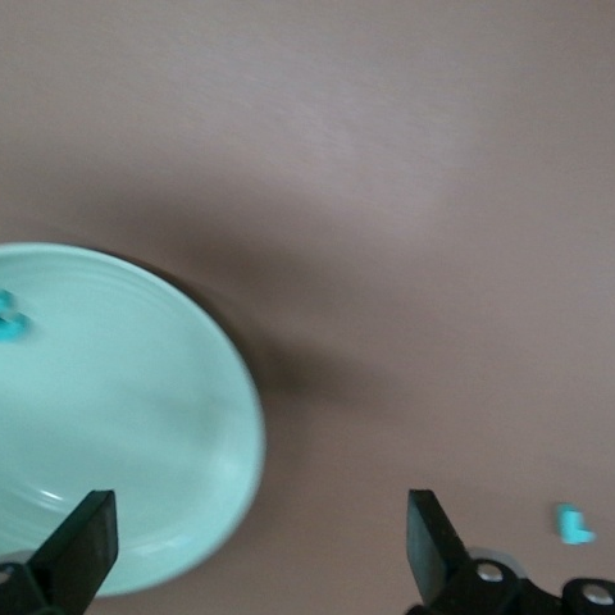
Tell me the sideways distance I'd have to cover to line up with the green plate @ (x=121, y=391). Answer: 8.4 centimeters left.
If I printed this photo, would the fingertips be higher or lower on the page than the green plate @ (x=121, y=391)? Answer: Lower.
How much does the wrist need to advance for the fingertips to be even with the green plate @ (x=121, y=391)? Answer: 10.4 centimeters.
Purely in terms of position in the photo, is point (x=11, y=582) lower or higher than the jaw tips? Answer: Lower.
